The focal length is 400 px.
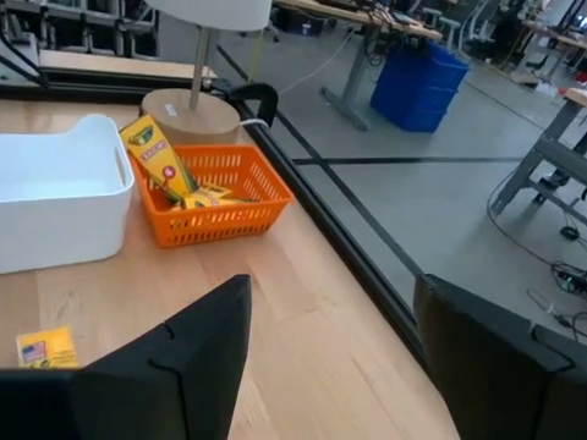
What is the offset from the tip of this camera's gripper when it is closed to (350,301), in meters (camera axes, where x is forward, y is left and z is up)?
(0.307, -0.049, -0.067)

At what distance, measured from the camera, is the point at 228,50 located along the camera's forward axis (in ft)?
11.171

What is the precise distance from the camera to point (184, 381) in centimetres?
6.0

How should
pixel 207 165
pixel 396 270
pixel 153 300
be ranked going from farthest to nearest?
pixel 396 270, pixel 207 165, pixel 153 300

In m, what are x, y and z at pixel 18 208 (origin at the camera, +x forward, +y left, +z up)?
(0.288, 0.201, 0.009)

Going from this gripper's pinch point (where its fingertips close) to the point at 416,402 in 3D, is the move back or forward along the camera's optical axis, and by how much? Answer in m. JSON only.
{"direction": "forward", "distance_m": 0.236}

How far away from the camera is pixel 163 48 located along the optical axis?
2769 mm

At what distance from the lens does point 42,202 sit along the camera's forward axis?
294mm

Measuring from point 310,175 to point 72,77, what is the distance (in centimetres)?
178.7

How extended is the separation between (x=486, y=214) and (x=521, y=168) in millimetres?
352

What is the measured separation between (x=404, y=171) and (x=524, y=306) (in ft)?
3.736

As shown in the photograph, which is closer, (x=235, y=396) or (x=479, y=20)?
(x=235, y=396)

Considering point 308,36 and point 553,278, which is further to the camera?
point 308,36

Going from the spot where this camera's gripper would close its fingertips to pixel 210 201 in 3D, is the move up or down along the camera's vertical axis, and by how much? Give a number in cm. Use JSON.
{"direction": "up", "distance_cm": 4.0}

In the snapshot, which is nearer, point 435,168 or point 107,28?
point 107,28

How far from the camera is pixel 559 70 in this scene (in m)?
4.911

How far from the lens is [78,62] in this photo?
640mm

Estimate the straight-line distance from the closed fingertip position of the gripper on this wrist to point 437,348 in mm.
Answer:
31

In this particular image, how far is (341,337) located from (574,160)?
2.441 meters

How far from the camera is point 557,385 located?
0.184ft

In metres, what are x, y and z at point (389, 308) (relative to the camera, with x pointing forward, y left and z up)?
(0.407, -0.099, -0.091)

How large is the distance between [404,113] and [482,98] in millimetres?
2159

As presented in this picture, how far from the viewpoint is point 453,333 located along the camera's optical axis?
0.085m

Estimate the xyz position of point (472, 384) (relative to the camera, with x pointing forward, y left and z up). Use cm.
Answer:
(7.8, -3.6, -3.3)

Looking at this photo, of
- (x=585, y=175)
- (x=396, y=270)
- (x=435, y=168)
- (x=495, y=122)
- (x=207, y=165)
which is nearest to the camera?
(x=207, y=165)

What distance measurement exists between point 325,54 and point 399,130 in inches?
57.82

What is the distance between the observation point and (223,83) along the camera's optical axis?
701 millimetres
